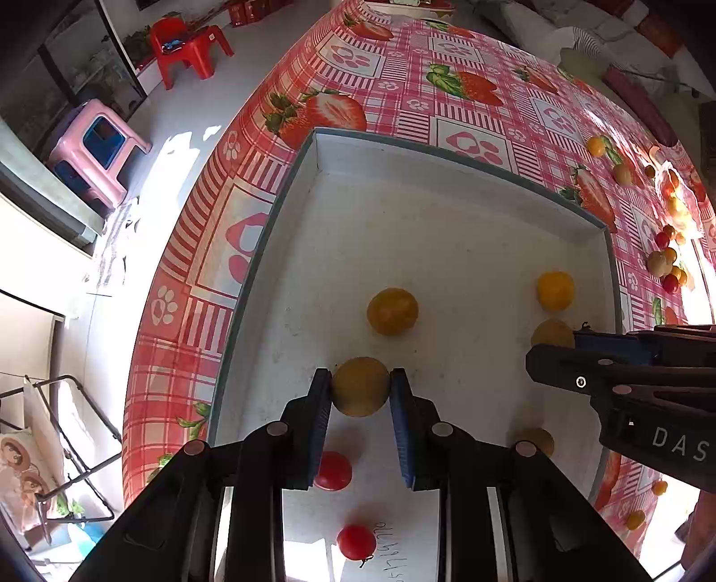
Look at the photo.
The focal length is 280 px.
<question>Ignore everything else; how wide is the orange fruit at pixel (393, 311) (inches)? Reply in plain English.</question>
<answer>The span of the orange fruit at pixel (393, 311) from edge to edge is 1 inch.</answer>
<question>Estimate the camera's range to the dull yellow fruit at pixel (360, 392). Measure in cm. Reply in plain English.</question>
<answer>The dull yellow fruit at pixel (360, 392) has a depth from the camera of 11 centimetres.</answer>
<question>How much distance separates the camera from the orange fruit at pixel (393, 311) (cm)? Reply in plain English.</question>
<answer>The orange fruit at pixel (393, 311) is at a depth of 12 centimetres.</answer>
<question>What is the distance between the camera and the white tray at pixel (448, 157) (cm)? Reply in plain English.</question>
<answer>The white tray at pixel (448, 157) appears at a camera distance of 13 centimetres.</answer>
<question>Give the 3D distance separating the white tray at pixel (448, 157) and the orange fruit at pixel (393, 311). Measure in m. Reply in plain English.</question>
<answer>From the white tray at pixel (448, 157) to the orange fruit at pixel (393, 311) it is 0.09 metres.</answer>
